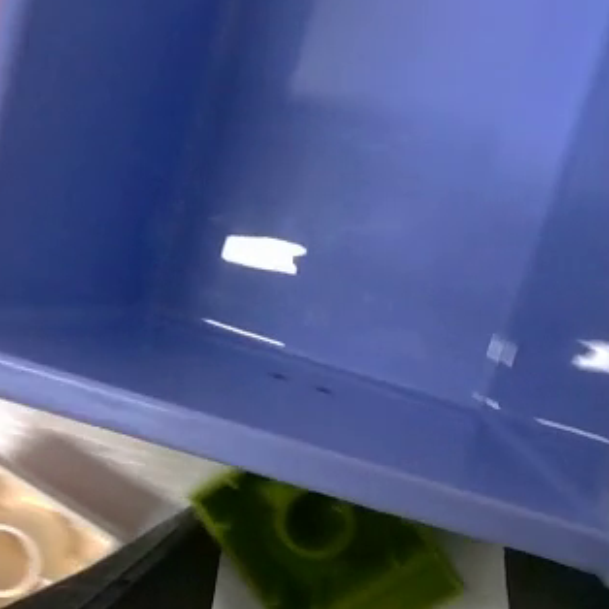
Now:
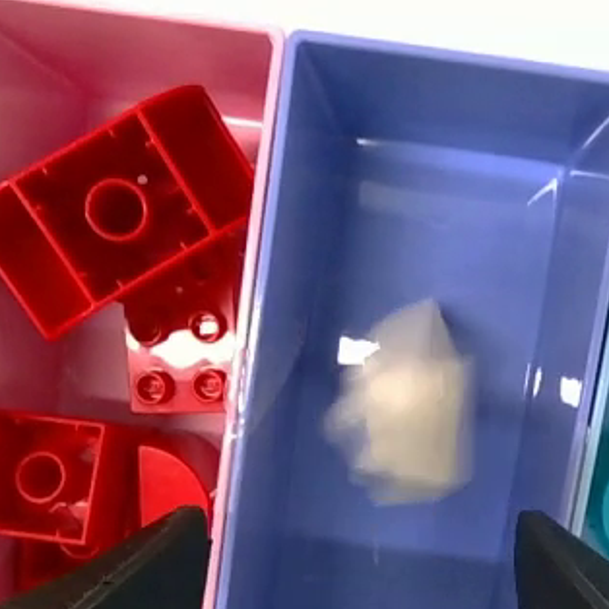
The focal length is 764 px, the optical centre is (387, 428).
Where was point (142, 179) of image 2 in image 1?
out of view
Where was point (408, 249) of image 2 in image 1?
out of view
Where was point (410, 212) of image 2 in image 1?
out of view
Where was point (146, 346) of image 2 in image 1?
out of view
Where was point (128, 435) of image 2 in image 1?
out of view
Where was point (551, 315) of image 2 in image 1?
out of view
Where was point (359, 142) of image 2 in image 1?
out of view
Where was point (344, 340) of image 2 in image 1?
out of view
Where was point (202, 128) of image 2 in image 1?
out of view
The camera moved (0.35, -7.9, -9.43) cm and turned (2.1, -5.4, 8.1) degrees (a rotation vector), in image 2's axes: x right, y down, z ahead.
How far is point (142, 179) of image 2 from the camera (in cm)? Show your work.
Match in image 1: out of view, so can't triangulate
Estimated depth ≈ 16.6 cm
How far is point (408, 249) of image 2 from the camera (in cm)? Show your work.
Match in image 1: out of view, so can't triangulate
Estimated depth ≈ 22.5 cm
